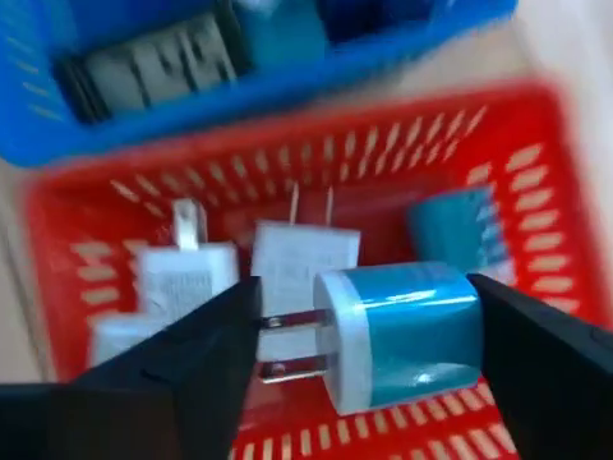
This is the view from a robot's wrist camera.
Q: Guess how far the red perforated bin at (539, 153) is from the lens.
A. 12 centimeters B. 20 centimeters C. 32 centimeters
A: A
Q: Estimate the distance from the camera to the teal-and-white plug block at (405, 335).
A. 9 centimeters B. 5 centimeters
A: A
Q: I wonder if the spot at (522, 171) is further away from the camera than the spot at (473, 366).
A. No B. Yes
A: B
